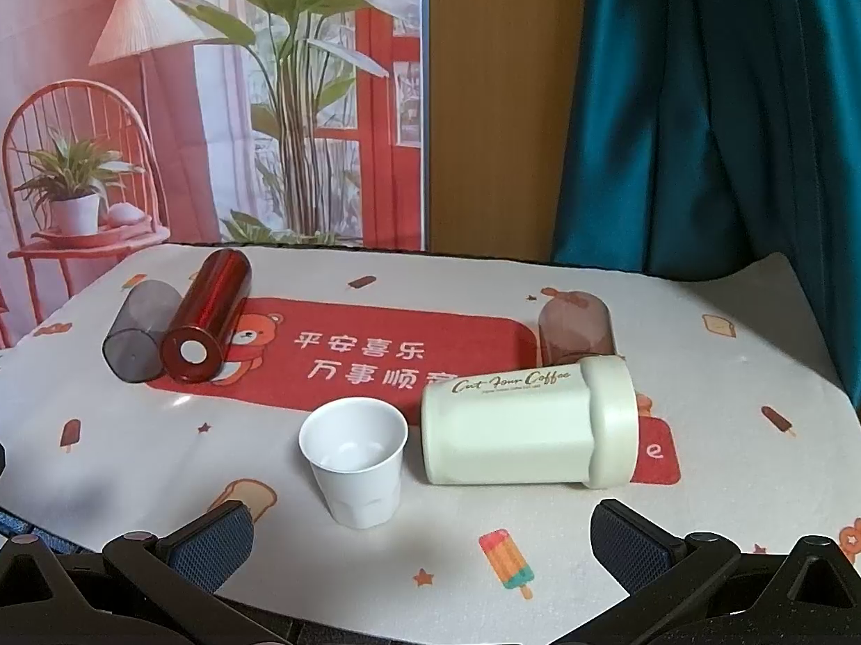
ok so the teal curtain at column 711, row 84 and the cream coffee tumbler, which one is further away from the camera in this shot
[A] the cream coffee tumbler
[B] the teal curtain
[B] the teal curtain
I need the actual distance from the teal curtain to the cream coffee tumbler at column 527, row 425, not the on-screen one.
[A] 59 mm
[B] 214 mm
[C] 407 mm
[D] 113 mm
[C] 407 mm
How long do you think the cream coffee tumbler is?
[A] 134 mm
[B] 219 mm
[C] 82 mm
[A] 134 mm
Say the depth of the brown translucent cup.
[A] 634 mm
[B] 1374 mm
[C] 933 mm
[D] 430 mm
[D] 430 mm
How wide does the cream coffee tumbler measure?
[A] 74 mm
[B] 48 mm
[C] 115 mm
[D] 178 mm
[A] 74 mm
